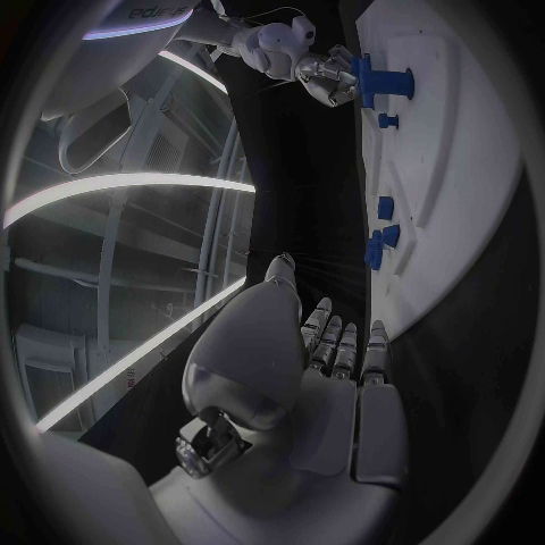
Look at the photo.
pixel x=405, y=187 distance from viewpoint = 0.3 feet
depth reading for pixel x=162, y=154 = 5.2 feet
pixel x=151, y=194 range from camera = 5.2 feet
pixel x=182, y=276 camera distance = 7.1 feet
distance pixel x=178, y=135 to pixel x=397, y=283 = 8.9 feet
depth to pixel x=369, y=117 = 0.6 feet
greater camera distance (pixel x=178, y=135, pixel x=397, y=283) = pixel x=178, y=135
